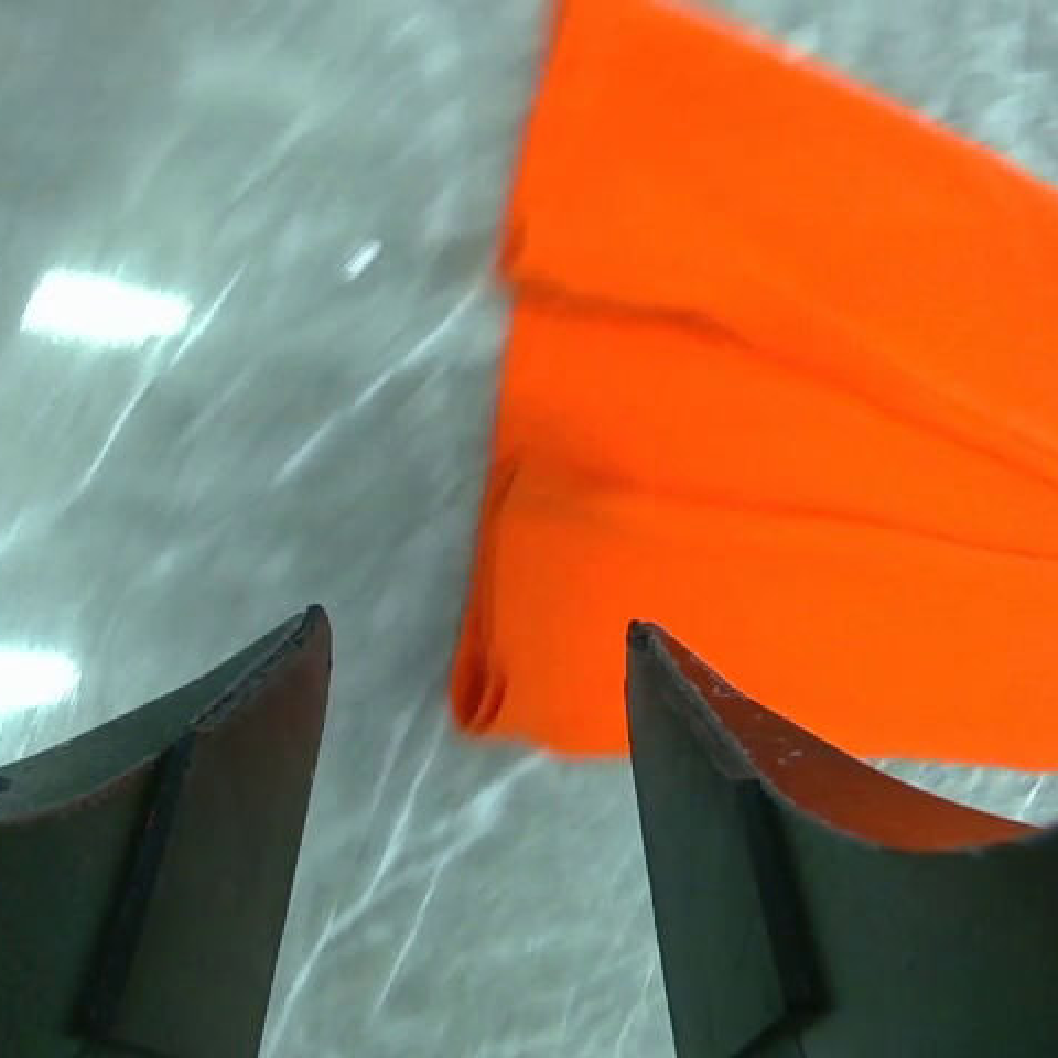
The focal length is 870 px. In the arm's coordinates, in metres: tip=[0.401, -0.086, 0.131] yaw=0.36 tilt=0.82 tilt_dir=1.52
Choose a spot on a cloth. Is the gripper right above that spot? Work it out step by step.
Cloth: pixel (858, 408)
Going straight down, the gripper lands at: (337, 540)
Error right in the image ≈ 0.188 m
Error up in the image ≈ 0.040 m
Image right, in the arm's axes = (cos(yaw), sin(yaw)) = (cos(0.36), sin(0.36)) = (0.936, 0.352)
Image up, in the arm's axes = (-sin(yaw), cos(yaw)) = (-0.352, 0.936)
Move = error right · image right + error up · image up = 0.188 · (0.936, 0.352) + 0.040 · (-0.352, 0.936) = (0.162, 0.104) m
New position = tip + move = (0.401, -0.086) + (0.162, 0.104) = (0.563, 0.018) m
Length of the move = √(0.162² + 0.104²) = 0.193 m
Lined up (within 0.02 m)? 0.193 ≥ 0.02, so no
